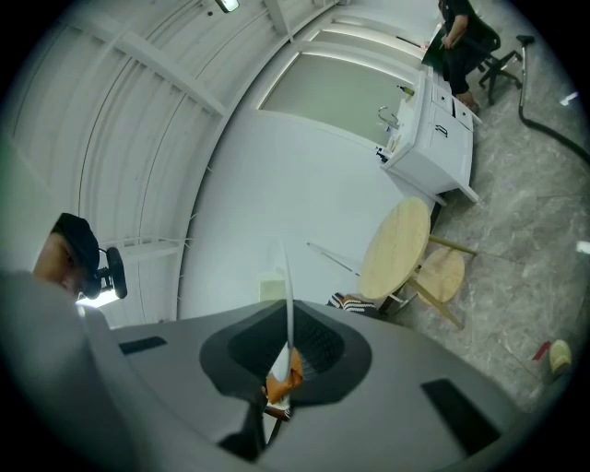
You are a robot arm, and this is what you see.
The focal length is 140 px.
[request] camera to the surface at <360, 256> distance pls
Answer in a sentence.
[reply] From the lens, the surface at <360, 256> is about 1.29 metres away.
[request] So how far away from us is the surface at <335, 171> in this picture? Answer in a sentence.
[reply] From the viewpoint of this photo, the surface at <335, 171> is 1.28 metres away.
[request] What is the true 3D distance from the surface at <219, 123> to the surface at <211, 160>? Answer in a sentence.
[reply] Between the surface at <219, 123> and the surface at <211, 160>, the distance is 0.50 metres.
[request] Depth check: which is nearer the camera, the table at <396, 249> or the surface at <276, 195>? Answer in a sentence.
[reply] Comparing the table at <396, 249> and the surface at <276, 195>, the smaller distance from the camera belongs to the table at <396, 249>.
